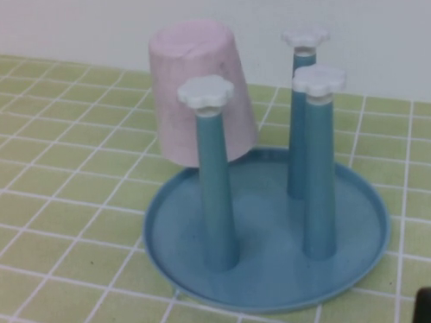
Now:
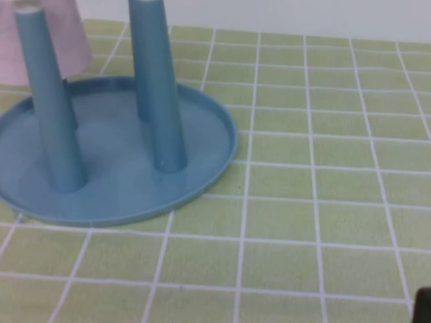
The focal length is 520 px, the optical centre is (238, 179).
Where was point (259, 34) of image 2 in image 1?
[412, 103]
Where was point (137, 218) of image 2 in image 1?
[286, 309]
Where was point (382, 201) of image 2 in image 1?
out of view
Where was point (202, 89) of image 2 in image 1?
[351, 164]
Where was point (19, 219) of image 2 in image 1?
[176, 295]
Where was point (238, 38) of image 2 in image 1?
[389, 107]
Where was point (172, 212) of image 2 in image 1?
[320, 306]
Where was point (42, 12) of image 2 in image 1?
[220, 114]
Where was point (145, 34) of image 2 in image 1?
[311, 133]
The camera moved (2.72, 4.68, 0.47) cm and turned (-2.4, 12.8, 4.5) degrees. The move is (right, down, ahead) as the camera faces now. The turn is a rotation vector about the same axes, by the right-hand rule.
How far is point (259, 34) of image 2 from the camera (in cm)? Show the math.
In image 1: (412, 103)
Lens distortion: small
Without the rotation = (412, 103) rotated by (2.4, -12.8, -4.5) degrees = (284, 76)
Parallax in y = 76 − 34 = 42 px
Pixels from centre = 76 − 179 = -103 px
Depth = (focal length × move down − pixels from centre × move ahead) / parallax = (520 × 4.68 − (-103) × 0.47) / 42 = (2433.6 − (-48.41)) / 42 = 2482.01 / 42 = 59.1 cm
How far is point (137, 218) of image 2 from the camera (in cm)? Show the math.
In image 1: (286, 309)
Lens distortion: small
Without the rotation = (286, 309) rotated by (2.4, -12.8, -4.5) degrees = (179, 287)
Parallax in y = 287 − 218 = 69 px
Pixels from centre = 287 − 179 = 108 px
Depth = (focal length × move down − pixels from centre × move ahead) / parallax = (520 × 4.68 − 108 × 0.47) / 69 = (2433.6 − 50.76) / 69 = 2382.84 / 69 = 34.5 cm
